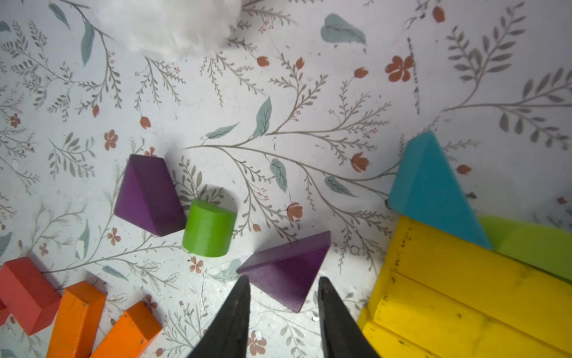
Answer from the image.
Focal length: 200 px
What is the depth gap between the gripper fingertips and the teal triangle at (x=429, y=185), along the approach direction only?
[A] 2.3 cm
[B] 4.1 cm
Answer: A
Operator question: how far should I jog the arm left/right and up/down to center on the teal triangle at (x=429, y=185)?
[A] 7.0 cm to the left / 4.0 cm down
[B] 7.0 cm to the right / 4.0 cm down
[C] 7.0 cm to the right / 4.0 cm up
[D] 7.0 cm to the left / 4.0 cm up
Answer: C
